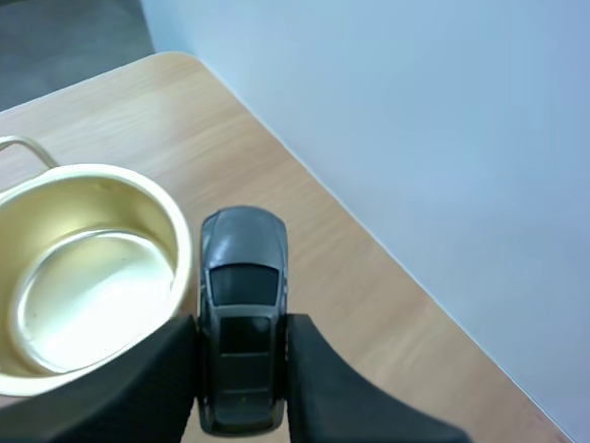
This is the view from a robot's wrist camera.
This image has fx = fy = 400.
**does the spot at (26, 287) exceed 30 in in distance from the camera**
No

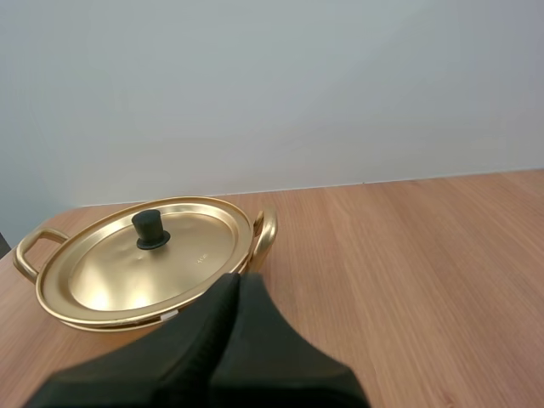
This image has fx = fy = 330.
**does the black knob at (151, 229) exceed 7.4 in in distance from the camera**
Yes

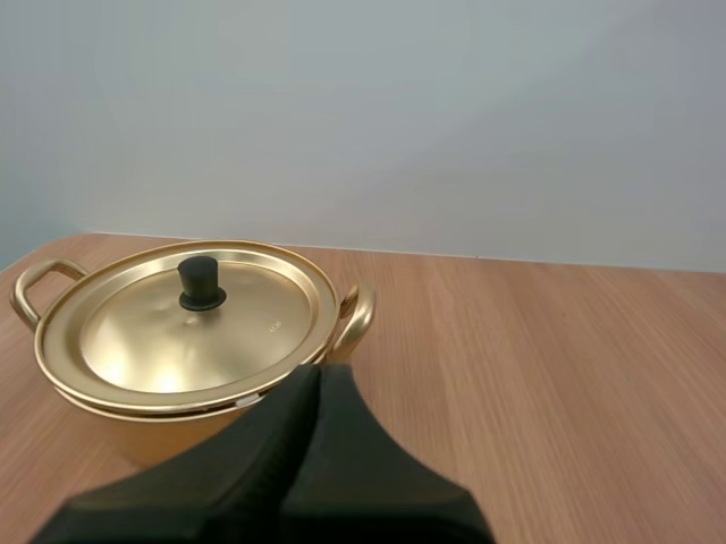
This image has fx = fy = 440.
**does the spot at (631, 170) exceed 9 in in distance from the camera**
Yes

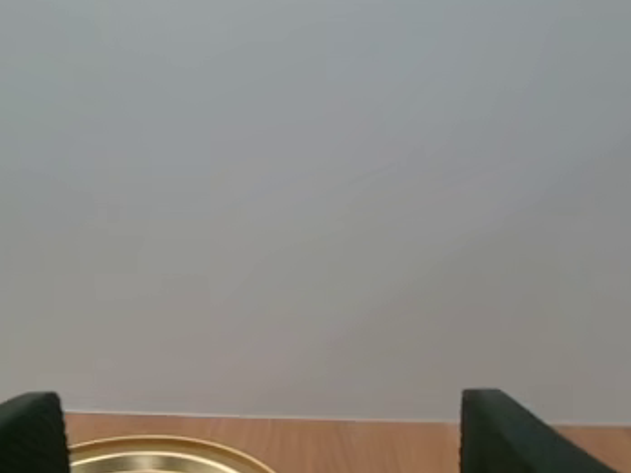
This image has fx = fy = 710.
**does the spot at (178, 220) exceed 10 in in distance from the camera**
Yes

